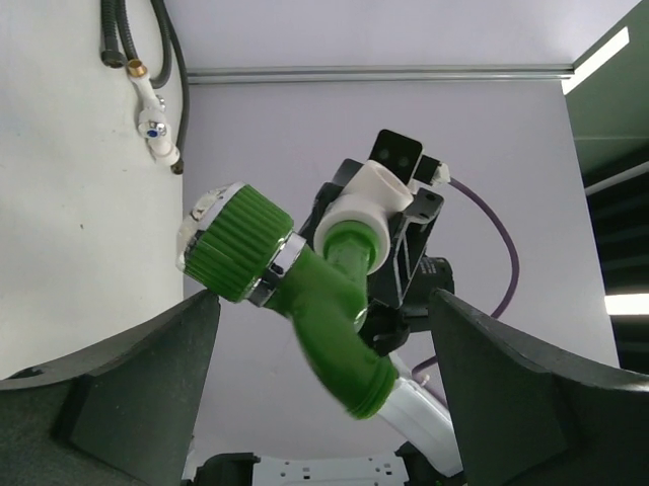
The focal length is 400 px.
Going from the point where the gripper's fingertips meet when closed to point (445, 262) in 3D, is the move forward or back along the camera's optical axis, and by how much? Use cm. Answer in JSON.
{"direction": "forward", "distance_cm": 22.4}

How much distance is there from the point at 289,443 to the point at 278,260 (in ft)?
2.534

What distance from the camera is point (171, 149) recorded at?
0.621m

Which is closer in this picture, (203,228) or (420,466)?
(203,228)

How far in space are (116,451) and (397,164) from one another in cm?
30.4

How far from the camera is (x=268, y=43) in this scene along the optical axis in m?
0.810

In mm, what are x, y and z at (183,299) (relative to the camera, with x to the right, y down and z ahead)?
(-277, 96, 764)

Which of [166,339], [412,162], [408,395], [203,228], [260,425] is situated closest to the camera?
[166,339]

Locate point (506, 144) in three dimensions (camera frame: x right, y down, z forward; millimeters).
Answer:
(421, -246, 926)

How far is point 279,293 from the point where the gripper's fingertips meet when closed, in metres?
0.021

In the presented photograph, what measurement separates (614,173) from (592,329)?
1.373m

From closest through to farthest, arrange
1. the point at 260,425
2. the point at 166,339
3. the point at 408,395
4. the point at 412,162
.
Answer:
the point at 166,339 < the point at 412,162 < the point at 408,395 < the point at 260,425

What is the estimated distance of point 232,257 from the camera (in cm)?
12.7

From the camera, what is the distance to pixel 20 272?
0.305 meters

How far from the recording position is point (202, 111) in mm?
883

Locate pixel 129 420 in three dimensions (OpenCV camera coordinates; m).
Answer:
(-0.041, 0.035, 0.081)

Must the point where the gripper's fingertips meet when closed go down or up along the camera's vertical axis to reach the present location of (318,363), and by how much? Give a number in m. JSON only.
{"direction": "down", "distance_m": 0.018}

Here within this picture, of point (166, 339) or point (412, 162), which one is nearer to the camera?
point (166, 339)

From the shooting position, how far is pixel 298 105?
904 mm

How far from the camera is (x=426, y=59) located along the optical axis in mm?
897

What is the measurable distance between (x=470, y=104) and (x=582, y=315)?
0.545 m

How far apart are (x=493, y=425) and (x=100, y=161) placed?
48.4 centimetres

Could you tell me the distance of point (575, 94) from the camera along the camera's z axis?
5.125 feet

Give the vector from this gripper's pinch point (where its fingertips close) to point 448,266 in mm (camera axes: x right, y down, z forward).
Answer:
(115, -1, 222)

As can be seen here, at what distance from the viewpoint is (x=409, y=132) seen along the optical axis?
0.915 m

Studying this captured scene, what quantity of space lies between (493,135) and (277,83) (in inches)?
20.32

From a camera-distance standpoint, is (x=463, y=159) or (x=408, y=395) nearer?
(x=408, y=395)
